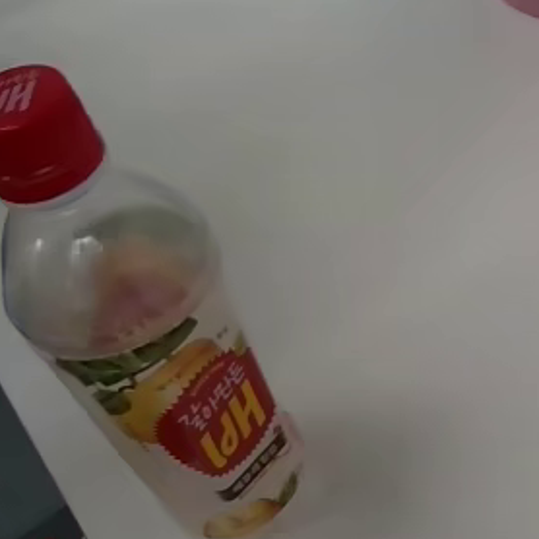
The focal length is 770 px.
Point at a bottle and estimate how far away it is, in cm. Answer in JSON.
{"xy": [144, 348], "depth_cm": 22.8}
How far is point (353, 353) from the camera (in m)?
0.390
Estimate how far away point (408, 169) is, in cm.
47.0
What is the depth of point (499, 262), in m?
0.411
